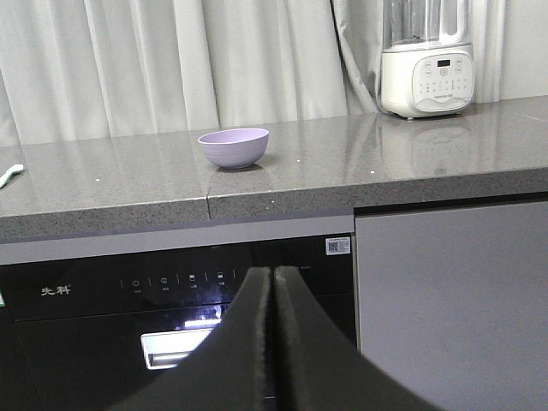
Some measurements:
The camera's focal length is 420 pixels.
Where in the image can you see the white blender? Answer 'missing' if you can't see it.
(426,61)

Where in the image can you see the curtain? Answer 'missing' if you can't see it.
(128,61)

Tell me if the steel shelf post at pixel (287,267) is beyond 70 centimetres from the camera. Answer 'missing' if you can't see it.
missing

